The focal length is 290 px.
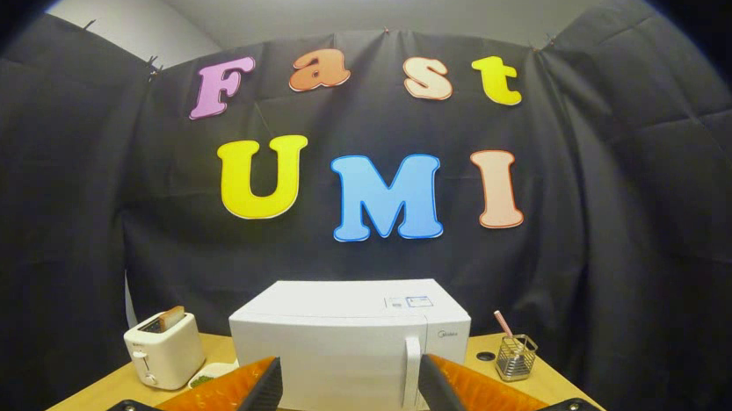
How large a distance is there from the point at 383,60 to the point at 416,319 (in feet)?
3.538

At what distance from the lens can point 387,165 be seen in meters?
0.947

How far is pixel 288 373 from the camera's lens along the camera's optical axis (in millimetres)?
396

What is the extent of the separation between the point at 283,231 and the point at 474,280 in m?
0.659

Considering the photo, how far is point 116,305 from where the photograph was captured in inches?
29.49

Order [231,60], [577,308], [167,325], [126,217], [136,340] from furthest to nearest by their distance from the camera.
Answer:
[231,60] > [126,217] > [577,308] > [167,325] > [136,340]

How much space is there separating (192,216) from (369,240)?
0.647 m

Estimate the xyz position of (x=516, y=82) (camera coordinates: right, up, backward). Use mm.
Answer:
(640, 638, -1011)

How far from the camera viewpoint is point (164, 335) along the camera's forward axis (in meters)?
0.459

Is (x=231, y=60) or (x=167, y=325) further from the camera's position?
(x=231, y=60)

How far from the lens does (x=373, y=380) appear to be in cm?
39.4

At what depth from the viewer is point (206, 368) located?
0.522 m

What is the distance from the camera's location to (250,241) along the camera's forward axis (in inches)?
35.33

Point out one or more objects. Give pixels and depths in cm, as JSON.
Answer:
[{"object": "white microwave", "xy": [346, 350], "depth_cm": 39.9}]

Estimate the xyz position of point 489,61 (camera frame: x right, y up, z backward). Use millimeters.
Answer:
(536, 754, -1032)

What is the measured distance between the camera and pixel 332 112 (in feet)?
3.239

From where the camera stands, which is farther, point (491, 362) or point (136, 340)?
point (491, 362)

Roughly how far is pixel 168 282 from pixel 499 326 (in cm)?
123.2
